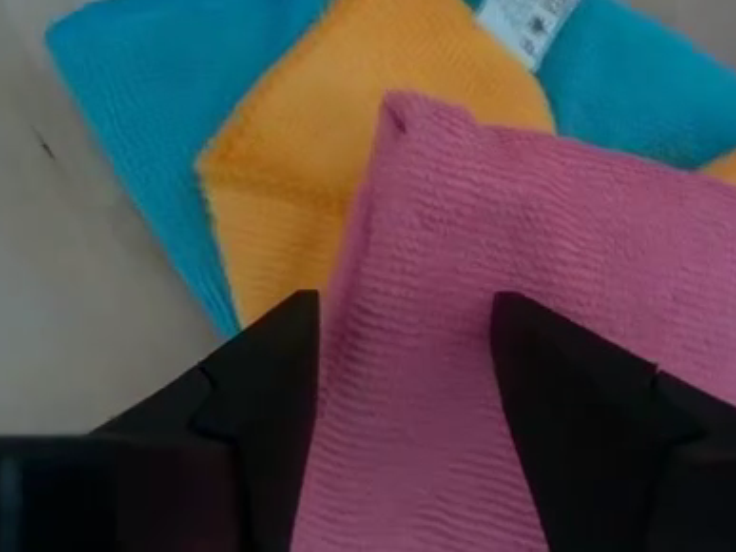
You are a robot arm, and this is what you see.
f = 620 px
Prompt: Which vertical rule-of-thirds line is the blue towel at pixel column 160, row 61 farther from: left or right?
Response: Right.

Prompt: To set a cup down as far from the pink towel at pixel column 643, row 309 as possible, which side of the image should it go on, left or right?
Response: Left.

